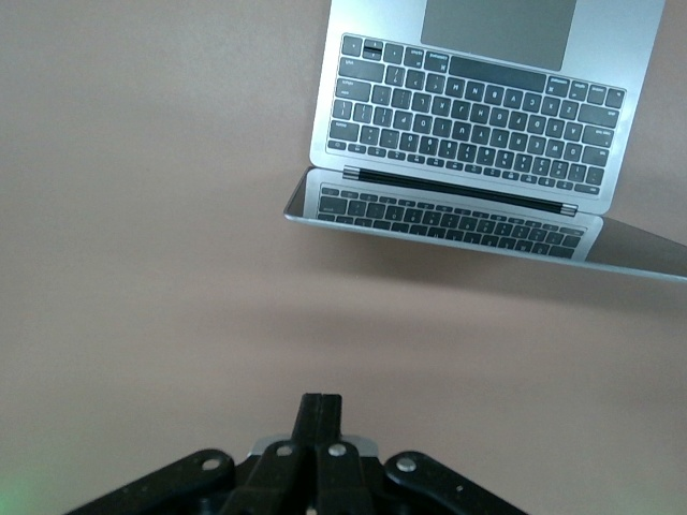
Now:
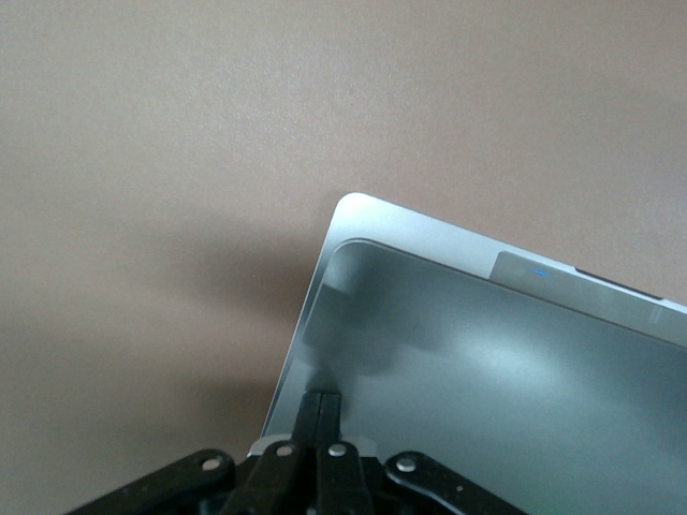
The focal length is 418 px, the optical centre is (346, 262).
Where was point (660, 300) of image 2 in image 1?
out of view
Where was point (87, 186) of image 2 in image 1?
out of view
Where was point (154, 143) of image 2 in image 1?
out of view
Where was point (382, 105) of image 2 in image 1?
out of view
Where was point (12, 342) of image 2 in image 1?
[174, 44]
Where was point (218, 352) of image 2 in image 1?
[288, 34]
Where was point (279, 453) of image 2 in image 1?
on the gripper
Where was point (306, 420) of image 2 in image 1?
on the gripper
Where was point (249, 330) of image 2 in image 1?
[303, 18]
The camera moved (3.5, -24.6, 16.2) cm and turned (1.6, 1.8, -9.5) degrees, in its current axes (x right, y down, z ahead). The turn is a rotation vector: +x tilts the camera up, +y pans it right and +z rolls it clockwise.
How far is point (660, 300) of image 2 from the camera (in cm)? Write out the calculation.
Match in image 1: out of view, so can't triangulate
Depth by eye ≈ 21.9 cm
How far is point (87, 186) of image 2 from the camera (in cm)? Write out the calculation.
Match in image 1: out of view, so can't triangulate
Depth by eye ≈ 19.5 cm
